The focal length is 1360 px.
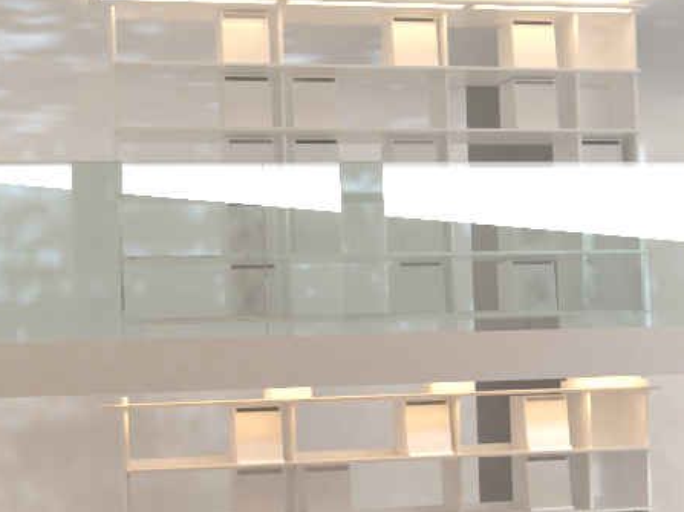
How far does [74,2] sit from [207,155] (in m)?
4.03

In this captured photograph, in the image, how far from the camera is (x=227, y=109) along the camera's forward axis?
713 cm

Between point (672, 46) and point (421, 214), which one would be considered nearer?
point (421, 214)

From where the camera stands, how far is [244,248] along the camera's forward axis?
19.3ft

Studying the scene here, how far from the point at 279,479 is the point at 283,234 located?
5.43 feet

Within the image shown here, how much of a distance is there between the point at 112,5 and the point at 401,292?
7.34 feet

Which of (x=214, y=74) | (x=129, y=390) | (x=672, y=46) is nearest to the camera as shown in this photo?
(x=129, y=390)

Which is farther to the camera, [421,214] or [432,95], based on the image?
[432,95]

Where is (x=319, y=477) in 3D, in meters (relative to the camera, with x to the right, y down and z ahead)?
(-0.12, 1.17, 7.08)

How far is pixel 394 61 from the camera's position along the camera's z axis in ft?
24.2

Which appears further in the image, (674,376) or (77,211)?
(674,376)

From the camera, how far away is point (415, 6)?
288 inches

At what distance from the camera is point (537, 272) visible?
622 centimetres

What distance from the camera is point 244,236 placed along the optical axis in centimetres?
590

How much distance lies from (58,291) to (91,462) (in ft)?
17.6

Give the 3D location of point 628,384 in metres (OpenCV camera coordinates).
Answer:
(1.56, 0.71, 7.46)

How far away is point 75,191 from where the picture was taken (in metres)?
5.74

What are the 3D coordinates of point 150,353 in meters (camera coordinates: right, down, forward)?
(-0.80, 0.41, 5.64)

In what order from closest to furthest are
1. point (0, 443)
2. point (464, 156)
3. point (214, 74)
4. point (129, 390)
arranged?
point (129, 390), point (214, 74), point (0, 443), point (464, 156)

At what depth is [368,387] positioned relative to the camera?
37.3ft

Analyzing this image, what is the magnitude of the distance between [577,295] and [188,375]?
1.84 metres

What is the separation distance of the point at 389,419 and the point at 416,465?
1.50 ft

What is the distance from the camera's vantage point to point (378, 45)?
27.7 feet
